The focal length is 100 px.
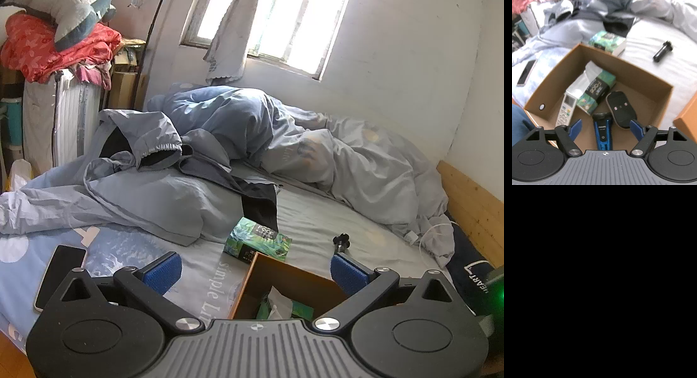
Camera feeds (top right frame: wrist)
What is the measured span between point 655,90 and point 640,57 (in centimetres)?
19.4

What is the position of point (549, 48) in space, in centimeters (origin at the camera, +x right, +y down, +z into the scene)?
(-29.4, -23.7, 48.0)

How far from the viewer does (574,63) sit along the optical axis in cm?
30.3

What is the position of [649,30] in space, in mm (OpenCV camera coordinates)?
(246, -345, 485)

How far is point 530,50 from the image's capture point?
0.462 meters

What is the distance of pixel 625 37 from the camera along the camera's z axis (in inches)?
17.45

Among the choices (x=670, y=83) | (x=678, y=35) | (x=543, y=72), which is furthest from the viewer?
(x=678, y=35)

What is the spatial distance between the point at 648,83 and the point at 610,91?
109 millimetres

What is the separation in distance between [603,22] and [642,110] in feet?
1.379

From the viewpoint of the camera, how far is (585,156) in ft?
0.172

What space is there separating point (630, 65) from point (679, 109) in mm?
222

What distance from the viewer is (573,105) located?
251 mm

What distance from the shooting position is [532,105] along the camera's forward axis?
0.233 meters

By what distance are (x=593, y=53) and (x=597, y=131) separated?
0.672 feet

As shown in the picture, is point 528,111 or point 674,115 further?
point 674,115

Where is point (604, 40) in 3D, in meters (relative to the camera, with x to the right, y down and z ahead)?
(0.000, -0.204, 0.383)

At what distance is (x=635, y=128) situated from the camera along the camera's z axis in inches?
4.32

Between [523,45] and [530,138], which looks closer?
[530,138]

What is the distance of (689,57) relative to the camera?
0.384 meters

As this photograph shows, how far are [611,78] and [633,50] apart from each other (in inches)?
8.21

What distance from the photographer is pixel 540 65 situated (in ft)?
1.402

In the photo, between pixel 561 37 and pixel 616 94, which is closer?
pixel 616 94

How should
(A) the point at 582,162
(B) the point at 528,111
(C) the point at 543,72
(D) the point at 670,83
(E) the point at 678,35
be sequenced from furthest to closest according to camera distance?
(E) the point at 678,35 > (C) the point at 543,72 > (D) the point at 670,83 > (B) the point at 528,111 > (A) the point at 582,162
